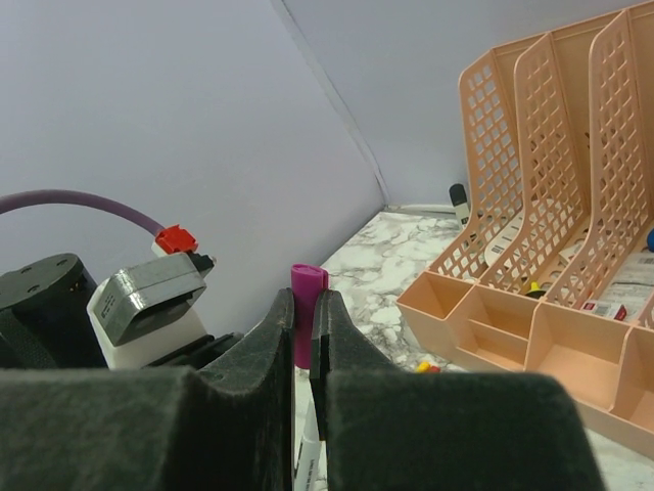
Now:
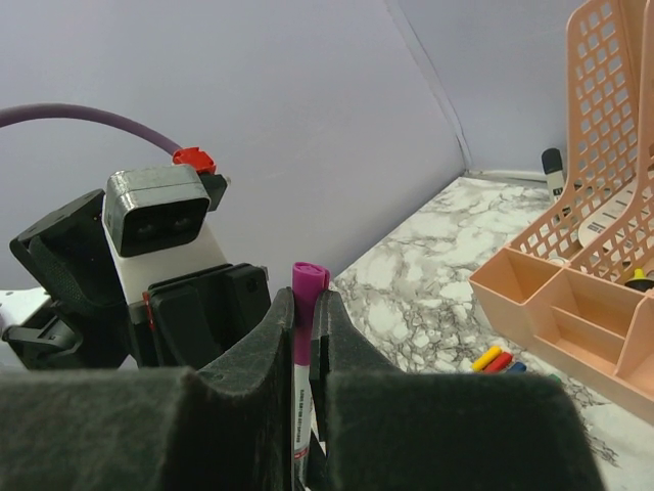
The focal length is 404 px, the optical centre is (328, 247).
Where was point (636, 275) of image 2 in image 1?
[532, 288]
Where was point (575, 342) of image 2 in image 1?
[491, 349]
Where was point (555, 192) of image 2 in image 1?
[463, 221]
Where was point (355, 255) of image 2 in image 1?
hidden
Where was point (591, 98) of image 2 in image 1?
[483, 141]
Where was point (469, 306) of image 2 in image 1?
[398, 328]
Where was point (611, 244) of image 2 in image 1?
[510, 263]
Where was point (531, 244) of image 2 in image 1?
[447, 267]
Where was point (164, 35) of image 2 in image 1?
[87, 79]
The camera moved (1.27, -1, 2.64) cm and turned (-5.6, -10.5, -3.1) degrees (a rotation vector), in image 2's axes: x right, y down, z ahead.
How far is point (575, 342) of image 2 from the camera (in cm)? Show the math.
Match in image 1: (491, 349)
Lens distortion: small
Corrected for the turn = (491, 349) rotated by (5.6, 10.5, 3.1) degrees = (575, 327)
Disparity in y = 327 - 342 = -15 px
Pixels from centre = 327 - 247 = 80 px
Depth = (focal length * move down - pixels from centre * move ahead) / disparity = (404 * (-1) - 80 * 2.64) / (-15) = (-404 - 211.2) / (-15) = -615.2 / (-15) = 41.0 cm
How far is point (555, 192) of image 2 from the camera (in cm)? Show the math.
Match in image 1: (463, 221)
Lens distortion: small
Corrected for the turn = (463, 221) rotated by (5.6, 10.5, 3.1) degrees = (556, 187)
Disparity in y = 187 - 192 = -5 px, too small to triangulate
Depth ~ 58.9 cm
